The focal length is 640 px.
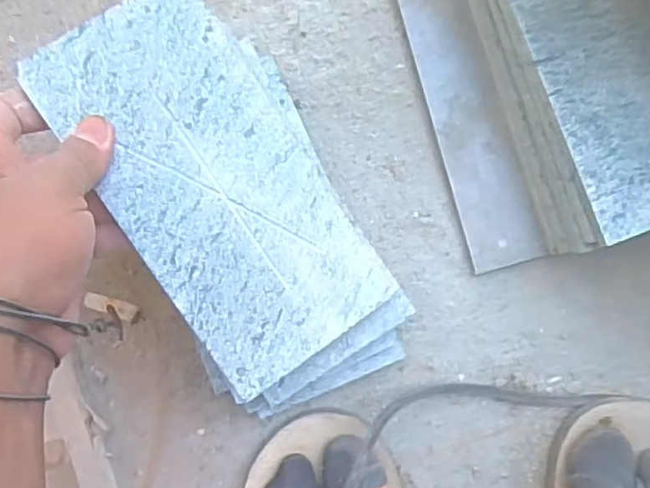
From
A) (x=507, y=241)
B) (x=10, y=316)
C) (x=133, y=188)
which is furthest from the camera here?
(x=507, y=241)

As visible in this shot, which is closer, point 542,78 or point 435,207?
point 542,78

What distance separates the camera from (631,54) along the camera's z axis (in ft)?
1.071

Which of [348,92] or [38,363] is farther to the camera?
[348,92]

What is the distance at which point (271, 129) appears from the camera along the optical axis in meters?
0.334

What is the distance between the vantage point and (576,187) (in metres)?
0.334

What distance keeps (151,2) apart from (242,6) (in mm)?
91

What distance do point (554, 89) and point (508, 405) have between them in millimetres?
194

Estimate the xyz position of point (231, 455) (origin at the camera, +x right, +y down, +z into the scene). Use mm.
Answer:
(-61, 139, 411)

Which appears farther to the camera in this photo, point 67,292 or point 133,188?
point 133,188

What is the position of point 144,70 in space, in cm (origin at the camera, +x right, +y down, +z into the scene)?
(-9.0, -8.6, 32.1)

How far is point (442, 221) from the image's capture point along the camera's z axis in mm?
403

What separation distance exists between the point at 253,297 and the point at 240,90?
0.349 ft

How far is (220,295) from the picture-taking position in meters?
0.321

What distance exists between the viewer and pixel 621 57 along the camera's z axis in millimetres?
327

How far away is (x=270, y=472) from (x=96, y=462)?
11.4 cm

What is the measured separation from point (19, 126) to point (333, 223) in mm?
161

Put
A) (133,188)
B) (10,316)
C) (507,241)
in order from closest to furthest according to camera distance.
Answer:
(10,316) → (133,188) → (507,241)

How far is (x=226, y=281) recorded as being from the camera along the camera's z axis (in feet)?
1.056

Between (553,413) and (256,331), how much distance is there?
20.6cm

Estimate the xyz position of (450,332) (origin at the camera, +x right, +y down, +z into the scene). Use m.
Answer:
(0.080, 0.057, 0.405)

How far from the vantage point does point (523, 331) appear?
403mm

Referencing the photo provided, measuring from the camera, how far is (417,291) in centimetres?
40.3
